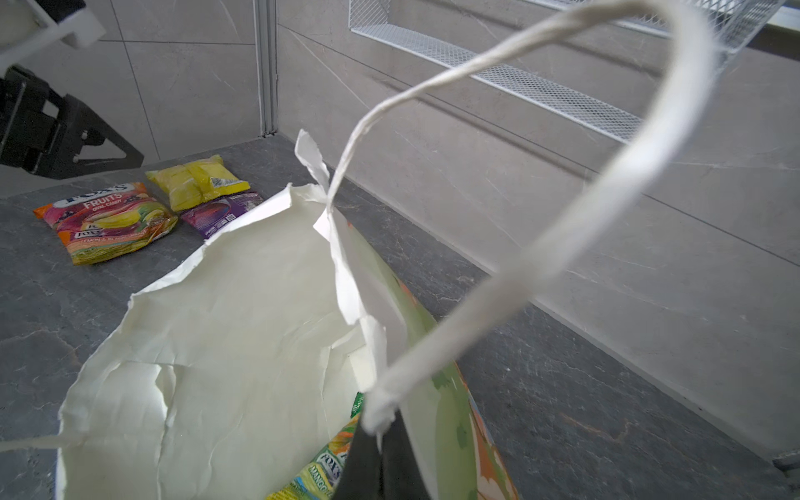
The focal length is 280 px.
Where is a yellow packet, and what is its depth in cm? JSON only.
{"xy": [198, 181], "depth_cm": 47.8}
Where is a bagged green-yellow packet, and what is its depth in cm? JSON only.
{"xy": [312, 485], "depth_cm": 22.0}
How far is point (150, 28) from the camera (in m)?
0.521
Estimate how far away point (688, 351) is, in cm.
43.4
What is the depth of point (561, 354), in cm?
44.8
